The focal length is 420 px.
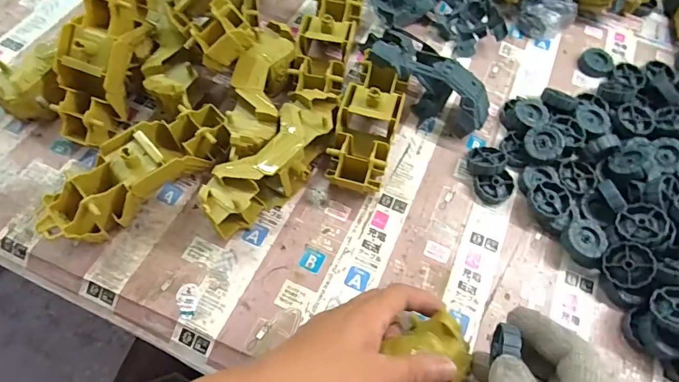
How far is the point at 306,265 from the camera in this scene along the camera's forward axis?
1.241 ft

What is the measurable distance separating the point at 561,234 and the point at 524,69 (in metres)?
0.22

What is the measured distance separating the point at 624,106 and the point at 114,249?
0.55 meters

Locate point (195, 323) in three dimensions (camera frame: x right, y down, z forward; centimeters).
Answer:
(-12.1, 11.2, 35.5)

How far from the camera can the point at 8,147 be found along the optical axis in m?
0.45

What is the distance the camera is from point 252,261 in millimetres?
381

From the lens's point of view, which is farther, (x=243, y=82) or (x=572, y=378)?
(x=243, y=82)

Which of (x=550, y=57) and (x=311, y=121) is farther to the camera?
(x=550, y=57)

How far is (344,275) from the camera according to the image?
37.5cm

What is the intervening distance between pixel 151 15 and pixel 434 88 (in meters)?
0.31

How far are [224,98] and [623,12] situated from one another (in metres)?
0.53

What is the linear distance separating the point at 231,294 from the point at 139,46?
0.892 ft

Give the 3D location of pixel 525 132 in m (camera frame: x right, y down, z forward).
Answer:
(0.197, -0.062, 0.432)

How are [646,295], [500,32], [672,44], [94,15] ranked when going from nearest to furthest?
[646,295] < [94,15] < [500,32] < [672,44]

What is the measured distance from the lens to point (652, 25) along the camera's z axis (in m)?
0.55

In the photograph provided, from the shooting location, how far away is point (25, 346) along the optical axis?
42.42 inches

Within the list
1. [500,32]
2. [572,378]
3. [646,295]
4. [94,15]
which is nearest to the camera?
[572,378]

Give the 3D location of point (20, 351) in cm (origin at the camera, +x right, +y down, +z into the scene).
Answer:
(-79.6, 40.3, 107.4)

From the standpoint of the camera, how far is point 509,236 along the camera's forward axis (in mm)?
400

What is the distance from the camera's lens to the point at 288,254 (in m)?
0.38

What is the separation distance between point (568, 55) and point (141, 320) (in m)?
0.56

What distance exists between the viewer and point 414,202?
0.41 m

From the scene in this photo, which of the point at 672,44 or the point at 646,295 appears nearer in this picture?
the point at 646,295
